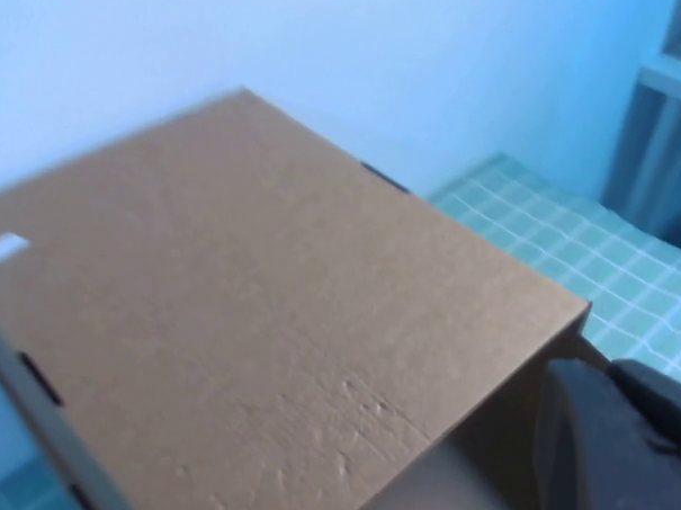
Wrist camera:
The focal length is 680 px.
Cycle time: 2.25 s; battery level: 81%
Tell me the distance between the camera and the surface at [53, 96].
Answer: 0.479 m
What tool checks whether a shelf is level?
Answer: A spirit level
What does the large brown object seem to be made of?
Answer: Cardboard
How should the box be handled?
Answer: Gently, without crushing its sides
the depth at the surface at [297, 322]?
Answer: 0.398 m
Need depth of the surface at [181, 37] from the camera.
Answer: 0.522 m
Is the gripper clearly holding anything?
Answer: No, not that can be seen
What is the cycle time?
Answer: The cycle time is 2.25 s.
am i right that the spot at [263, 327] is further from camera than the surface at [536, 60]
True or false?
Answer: false
